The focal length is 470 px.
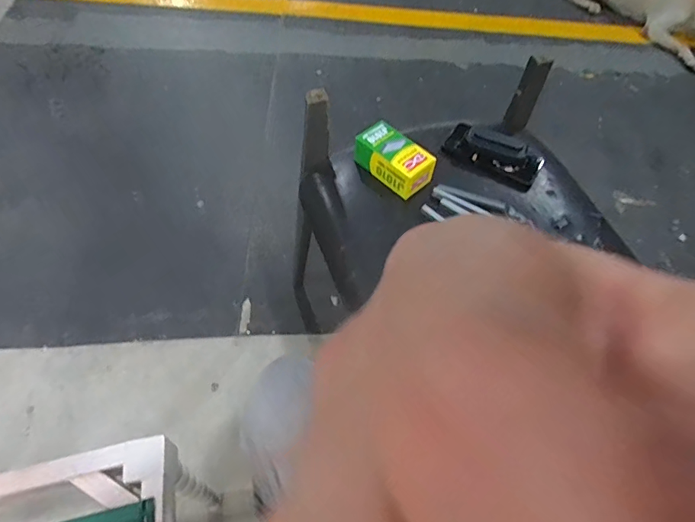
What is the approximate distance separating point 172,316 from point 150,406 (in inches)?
8.41

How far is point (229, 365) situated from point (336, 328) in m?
0.256

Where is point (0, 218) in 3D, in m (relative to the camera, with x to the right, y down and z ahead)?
(-0.959, -0.117, 1.292)

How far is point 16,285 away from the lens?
1176mm

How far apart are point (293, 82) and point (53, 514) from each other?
1.373 metres

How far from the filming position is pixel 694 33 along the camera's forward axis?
1.838 metres

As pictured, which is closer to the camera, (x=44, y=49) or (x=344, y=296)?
(x=344, y=296)

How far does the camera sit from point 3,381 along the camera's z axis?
102.8 centimetres

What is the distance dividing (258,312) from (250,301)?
3.4 cm

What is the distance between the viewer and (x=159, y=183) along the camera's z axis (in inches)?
53.46

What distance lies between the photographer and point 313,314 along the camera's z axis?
3.679ft

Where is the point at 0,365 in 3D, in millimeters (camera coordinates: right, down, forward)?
(-774, 232, 1044)

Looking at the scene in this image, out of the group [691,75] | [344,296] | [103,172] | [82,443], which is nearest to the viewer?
[344,296]

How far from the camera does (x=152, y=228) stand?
1.284 meters

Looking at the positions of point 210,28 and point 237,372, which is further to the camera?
point 210,28

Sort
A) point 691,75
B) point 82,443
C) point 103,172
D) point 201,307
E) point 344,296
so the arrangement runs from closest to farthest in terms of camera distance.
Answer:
point 344,296 → point 82,443 → point 201,307 → point 103,172 → point 691,75

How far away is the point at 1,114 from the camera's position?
1.490 metres

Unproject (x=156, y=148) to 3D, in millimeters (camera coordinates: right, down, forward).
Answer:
(-585, -344, 1430)

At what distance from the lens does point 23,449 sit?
3.087 ft

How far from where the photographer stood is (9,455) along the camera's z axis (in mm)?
933

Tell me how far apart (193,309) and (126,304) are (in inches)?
6.79

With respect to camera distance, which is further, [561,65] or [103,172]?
[561,65]

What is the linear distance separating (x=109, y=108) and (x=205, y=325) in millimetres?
888
